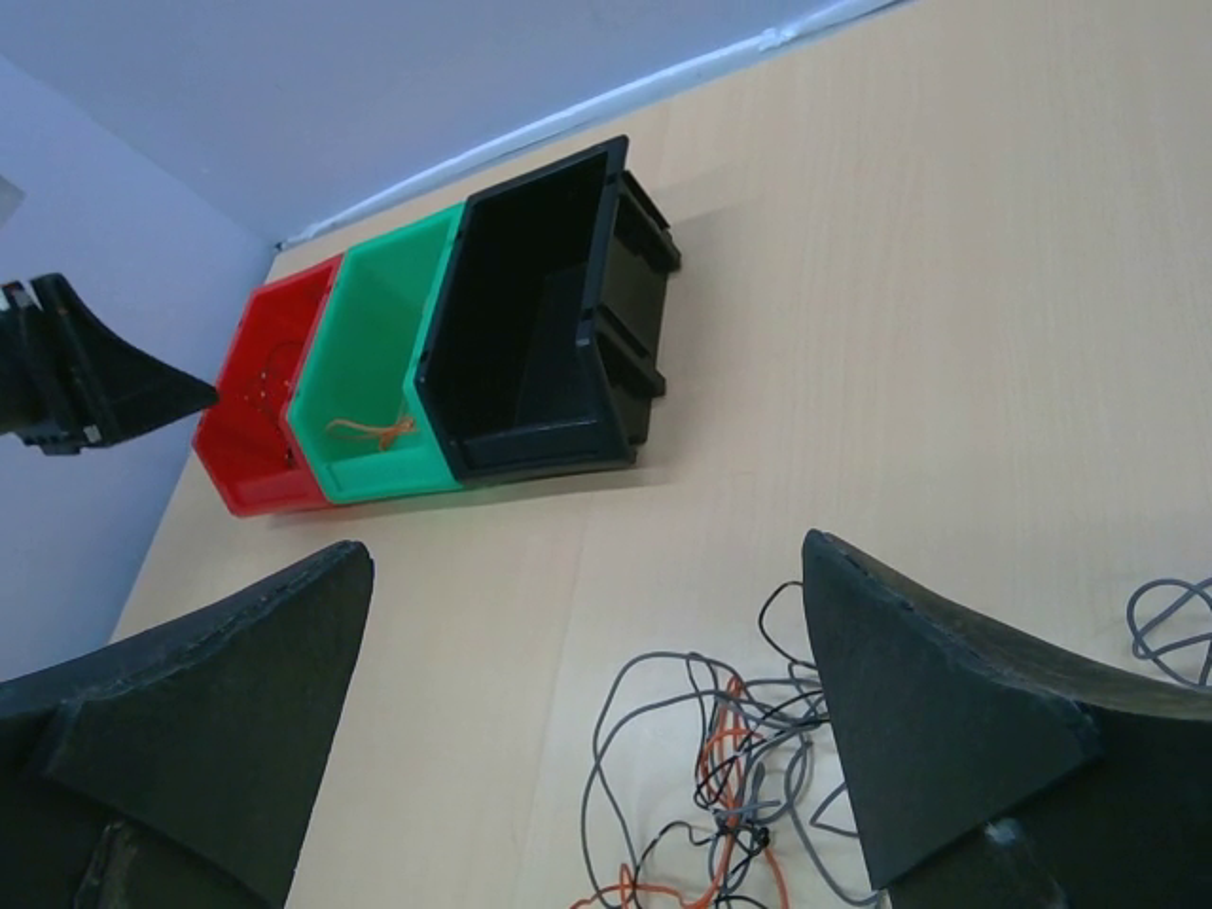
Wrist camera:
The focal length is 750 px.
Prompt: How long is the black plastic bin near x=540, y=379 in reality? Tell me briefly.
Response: The length of the black plastic bin near x=540, y=379 is about 18.4 cm.

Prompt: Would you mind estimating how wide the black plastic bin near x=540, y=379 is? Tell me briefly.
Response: The black plastic bin near x=540, y=379 is approximately 13.0 cm in width.

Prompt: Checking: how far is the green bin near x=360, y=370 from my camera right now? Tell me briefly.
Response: From the viewpoint of this photo, the green bin near x=360, y=370 is 52.7 cm away.

